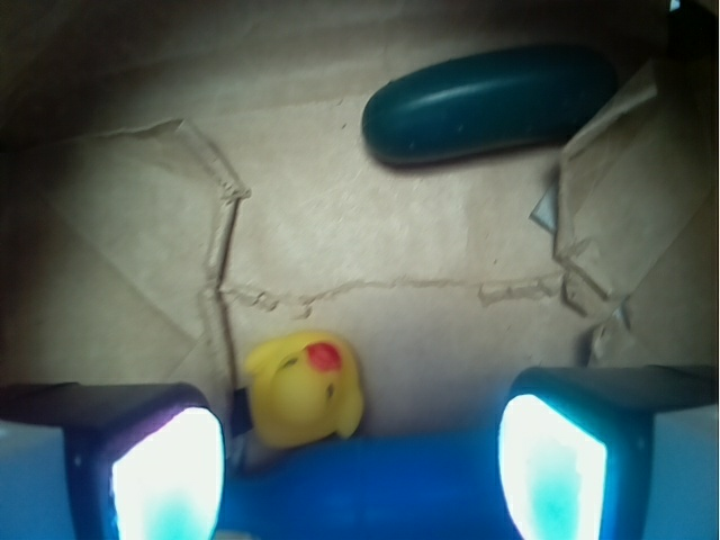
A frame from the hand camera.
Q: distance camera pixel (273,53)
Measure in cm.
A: 12.0 cm.
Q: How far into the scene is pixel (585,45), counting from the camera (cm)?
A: 10.6 cm.
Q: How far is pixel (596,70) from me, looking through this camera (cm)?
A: 9.9 cm.
